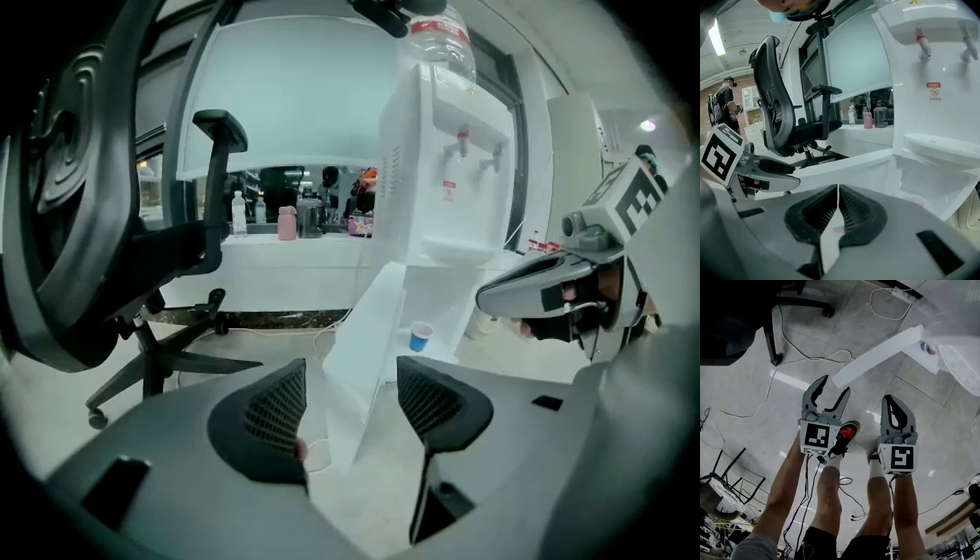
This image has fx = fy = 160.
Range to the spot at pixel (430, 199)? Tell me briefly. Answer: 29.7 cm or so.
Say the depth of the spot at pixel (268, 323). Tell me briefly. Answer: That's 65.8 cm.
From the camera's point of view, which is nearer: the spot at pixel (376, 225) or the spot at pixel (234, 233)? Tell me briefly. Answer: That would be the spot at pixel (376, 225).
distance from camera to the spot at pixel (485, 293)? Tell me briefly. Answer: The spot at pixel (485, 293) sits about 12.2 cm away.
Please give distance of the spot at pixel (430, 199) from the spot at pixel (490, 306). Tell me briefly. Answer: Around 25.8 cm, point to point.
